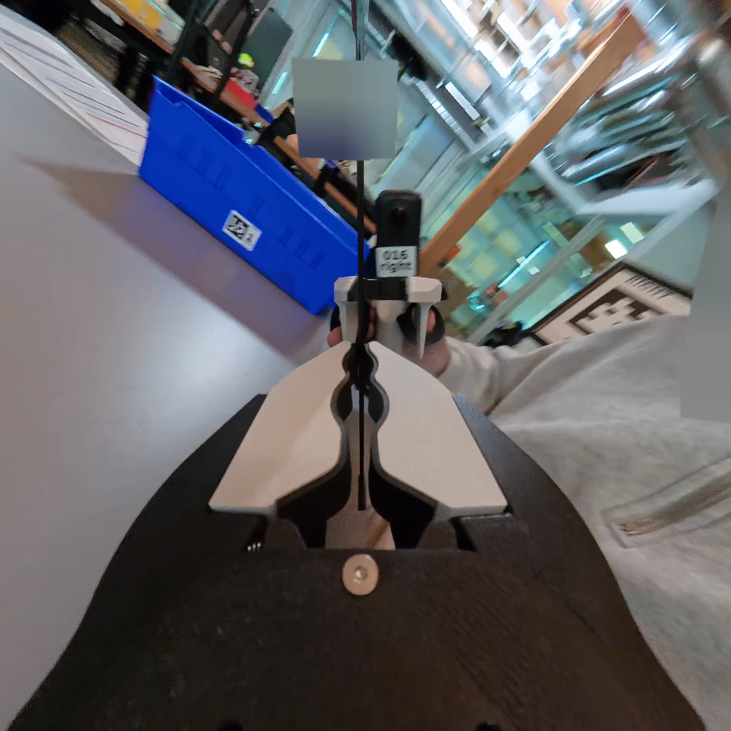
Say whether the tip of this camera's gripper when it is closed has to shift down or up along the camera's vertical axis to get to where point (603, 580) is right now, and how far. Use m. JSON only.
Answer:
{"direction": "down", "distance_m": 0.046}

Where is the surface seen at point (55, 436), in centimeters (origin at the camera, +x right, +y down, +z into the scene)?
(-13.6, 3.1, 13.5)

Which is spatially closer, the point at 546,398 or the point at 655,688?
the point at 655,688

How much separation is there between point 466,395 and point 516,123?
14.468 ft

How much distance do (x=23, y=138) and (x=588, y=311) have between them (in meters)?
1.016

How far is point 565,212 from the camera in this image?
484.4 cm

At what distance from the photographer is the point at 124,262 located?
0.244 m

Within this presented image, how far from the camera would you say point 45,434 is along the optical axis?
0.133 meters

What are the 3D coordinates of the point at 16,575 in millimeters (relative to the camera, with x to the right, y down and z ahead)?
(-116, 70, 102)

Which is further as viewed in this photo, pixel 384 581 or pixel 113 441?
pixel 113 441

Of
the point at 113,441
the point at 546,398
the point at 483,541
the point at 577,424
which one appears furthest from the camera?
the point at 546,398

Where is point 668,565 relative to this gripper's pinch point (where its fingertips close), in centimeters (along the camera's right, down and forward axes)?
(16.8, 11.9, 2.4)

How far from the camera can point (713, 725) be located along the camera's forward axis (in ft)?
0.418

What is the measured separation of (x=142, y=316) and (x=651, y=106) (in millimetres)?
3115

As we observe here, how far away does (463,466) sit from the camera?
72mm

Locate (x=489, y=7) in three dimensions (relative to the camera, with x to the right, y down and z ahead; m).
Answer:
(1.288, -3.737, 3.197)

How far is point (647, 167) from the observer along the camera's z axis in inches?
118.32

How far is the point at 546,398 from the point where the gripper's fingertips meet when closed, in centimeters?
28.3

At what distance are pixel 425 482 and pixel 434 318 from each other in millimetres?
205

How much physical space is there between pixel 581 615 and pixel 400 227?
30.2 centimetres

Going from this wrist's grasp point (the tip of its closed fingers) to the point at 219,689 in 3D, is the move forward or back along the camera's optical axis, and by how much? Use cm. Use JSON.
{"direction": "back", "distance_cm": 10.5}

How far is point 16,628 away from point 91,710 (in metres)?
0.101

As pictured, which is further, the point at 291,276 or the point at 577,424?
the point at 291,276

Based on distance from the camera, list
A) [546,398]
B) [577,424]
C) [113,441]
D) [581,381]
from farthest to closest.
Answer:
[546,398], [581,381], [577,424], [113,441]

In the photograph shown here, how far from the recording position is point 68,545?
0.114m

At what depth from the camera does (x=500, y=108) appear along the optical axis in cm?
421.8

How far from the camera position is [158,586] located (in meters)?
0.052
